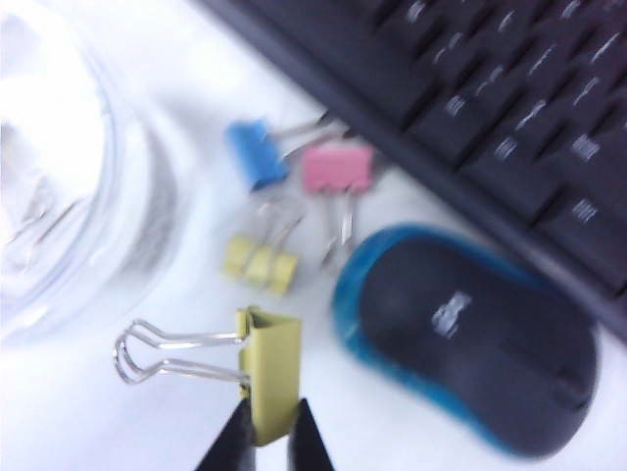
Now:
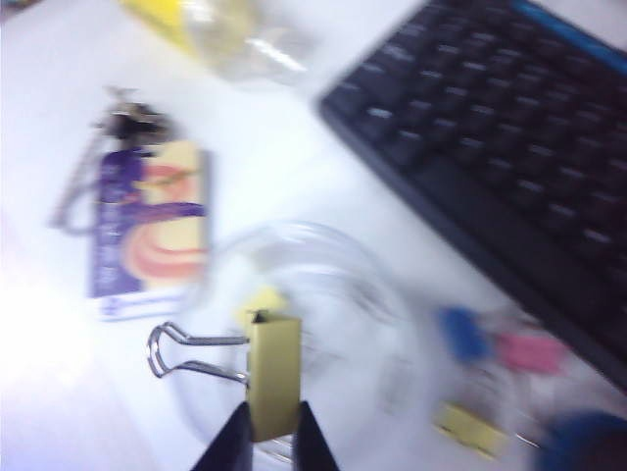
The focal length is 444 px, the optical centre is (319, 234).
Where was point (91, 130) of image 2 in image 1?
out of view
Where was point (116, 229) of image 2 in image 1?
out of view
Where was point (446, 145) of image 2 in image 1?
out of view
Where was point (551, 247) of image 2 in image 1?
[356, 25]
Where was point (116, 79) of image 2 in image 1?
out of view
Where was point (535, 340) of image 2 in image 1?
[339, 150]
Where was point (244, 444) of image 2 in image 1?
on the gripper
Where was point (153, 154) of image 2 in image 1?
out of view
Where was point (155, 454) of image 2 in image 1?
out of view
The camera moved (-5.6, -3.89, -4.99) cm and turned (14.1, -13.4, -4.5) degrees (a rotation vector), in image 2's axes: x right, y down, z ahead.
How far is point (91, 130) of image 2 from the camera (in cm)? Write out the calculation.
Match in image 1: out of view, so can't triangulate
Estimated depth: about 31.8 cm
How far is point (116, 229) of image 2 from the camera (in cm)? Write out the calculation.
Match in image 1: out of view, so can't triangulate
Estimated depth: about 27.4 cm
